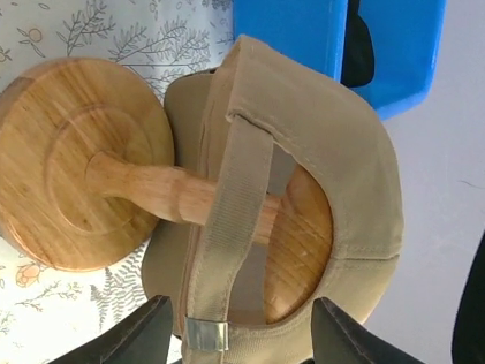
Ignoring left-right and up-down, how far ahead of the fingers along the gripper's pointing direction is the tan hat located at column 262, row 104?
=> 0.07 metres
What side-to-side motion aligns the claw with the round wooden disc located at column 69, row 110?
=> left: 0.11 metres
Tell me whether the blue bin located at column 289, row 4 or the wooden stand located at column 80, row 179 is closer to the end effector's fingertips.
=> the wooden stand
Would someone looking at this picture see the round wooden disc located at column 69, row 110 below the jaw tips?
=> no
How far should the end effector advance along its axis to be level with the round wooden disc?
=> 0.17 metres
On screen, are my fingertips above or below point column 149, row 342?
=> above
